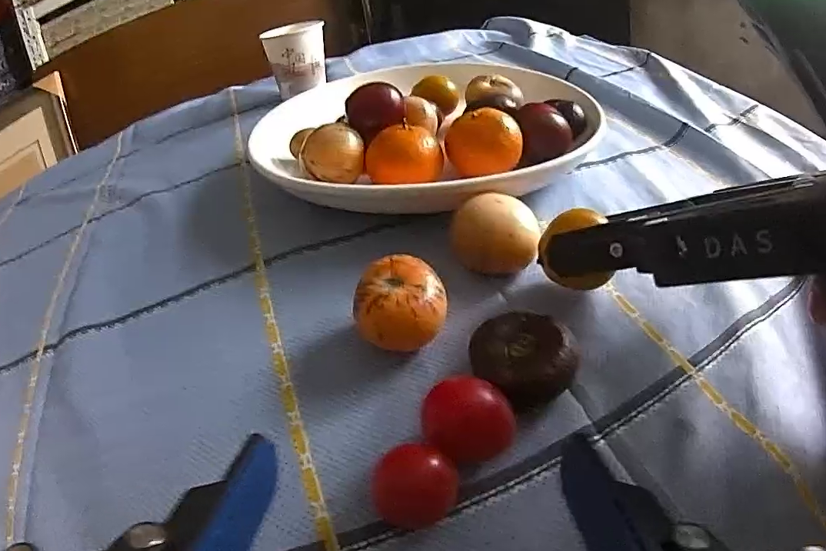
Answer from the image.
Q1. If this photo were flipped upside down, would the small red tomato at (468, 417) appear below the paper cup?
A1. No.

Q2. A curtain drawn across the picture starting from the right side would cover which first, the paper cup or the small red tomato at (468, 417)?
A2. The small red tomato.

Q3. If an outpainting tool extended the scene outward past the pale round fruit at (494, 229), away from the paper cup, which border would grow, left or right?
A3. Right.

